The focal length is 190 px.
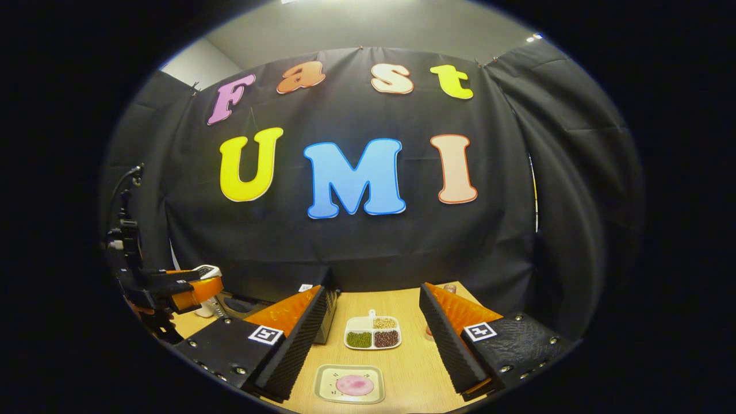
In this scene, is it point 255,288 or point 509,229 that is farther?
point 509,229

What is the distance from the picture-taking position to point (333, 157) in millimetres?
614

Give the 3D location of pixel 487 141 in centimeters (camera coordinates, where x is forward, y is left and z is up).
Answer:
(60.4, -50.0, 33.4)

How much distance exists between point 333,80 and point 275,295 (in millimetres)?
891

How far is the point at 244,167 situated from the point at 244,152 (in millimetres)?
75

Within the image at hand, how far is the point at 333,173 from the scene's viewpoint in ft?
2.04

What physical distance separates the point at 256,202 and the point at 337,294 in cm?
51.8

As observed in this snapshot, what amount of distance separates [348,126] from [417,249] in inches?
22.77

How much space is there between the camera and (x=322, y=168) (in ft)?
2.02

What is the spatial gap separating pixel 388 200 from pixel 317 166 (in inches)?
11.19

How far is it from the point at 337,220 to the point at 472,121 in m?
0.72

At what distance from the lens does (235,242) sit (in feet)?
2.01

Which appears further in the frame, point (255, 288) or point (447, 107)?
point (447, 107)

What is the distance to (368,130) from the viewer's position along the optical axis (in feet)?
2.00

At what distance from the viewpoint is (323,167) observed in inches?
24.28

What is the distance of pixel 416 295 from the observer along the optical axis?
63.0cm

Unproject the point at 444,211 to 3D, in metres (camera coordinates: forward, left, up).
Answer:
(0.648, -0.283, -0.003)

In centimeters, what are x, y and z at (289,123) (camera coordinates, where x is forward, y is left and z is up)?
(58.9, 30.6, 38.2)

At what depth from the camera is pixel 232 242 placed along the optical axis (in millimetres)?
607

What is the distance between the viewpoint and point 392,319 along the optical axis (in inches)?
18.74
